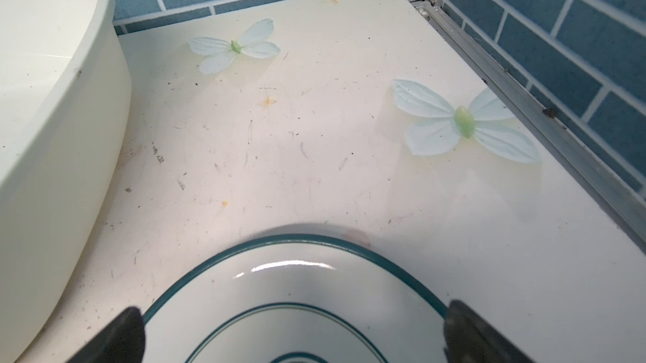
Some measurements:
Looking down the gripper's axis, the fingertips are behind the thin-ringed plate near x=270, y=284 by six centimetres.
